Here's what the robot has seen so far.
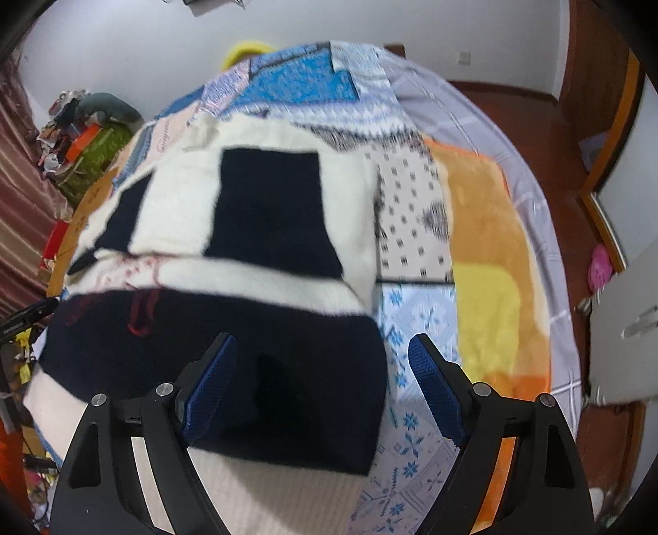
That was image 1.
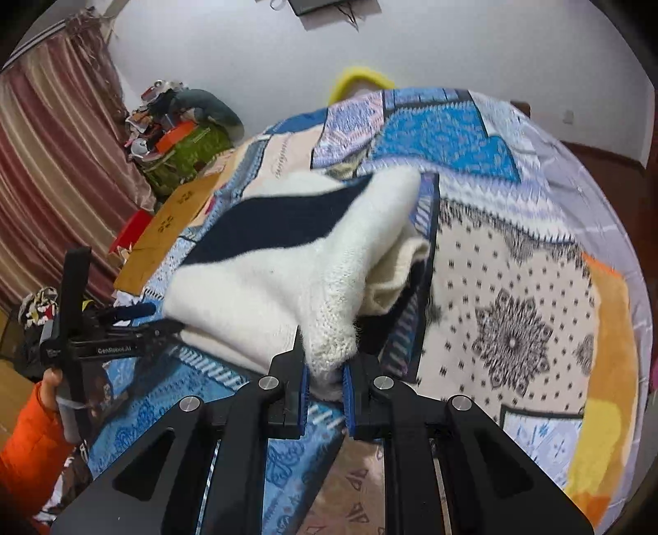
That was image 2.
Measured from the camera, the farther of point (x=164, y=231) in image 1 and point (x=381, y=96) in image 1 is point (x=381, y=96) in image 1.
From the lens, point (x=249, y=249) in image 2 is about 7.5 in away.
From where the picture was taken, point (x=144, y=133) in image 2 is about 53.2 in away.
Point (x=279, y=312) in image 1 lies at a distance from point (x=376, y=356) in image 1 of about 2.7 in.
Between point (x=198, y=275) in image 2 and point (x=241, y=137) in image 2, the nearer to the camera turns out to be point (x=198, y=275) in image 2.
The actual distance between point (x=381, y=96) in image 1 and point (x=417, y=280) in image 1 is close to 12.9 in.
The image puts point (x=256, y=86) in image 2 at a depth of 48.9 in.
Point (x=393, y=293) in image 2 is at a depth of 5.4 in.
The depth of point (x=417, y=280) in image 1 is 9.0 in.
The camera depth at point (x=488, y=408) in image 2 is 6.2 in.
